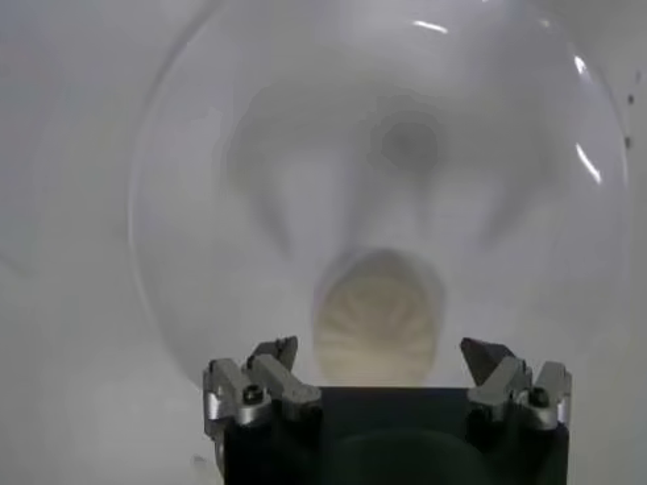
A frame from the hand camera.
Question: Pixel (x=137, y=235) — depth? Report lengths in centimeters.
Answer: 26.4 cm.

Question: So how far away from us is the bun at (x=380, y=316) in this picture? Report lengths in centimeters.
Answer: 29.1 cm.

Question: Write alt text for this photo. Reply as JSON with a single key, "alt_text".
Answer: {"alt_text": "A robot gripper over a round, shiny dish holding a pale, round, pleated item that looks like a bun, on a light surface."}

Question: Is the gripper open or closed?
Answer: The gripper is open, with its two sides spread apart.

Question: From this vantage point, how far off is pixel (x=641, y=281)? Report lengths in centimeters.
Answer: 30.4 cm.

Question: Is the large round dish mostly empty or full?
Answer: It is mostly empty.

